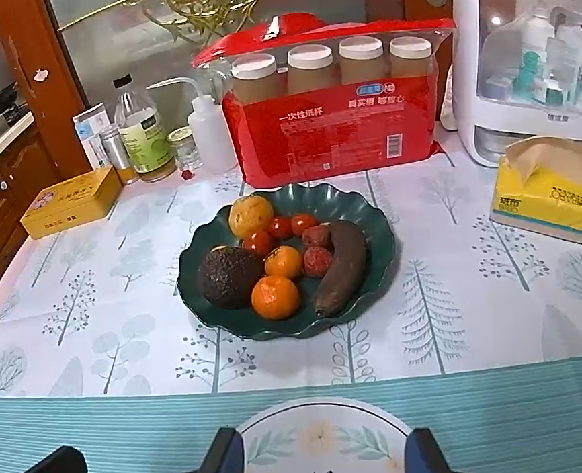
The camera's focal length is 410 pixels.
Let me know how far beyond the spot at pixel [219, 471] the spot at pixel [93, 133] sits along the viewing direction. (in m)
About 0.609m
farther from camera: the spot at pixel [246, 79] or the spot at pixel [371, 389]?
The spot at pixel [246, 79]
At what distance from the camera does the spot at pixel [25, 195] appear? (in m)
About 1.534m
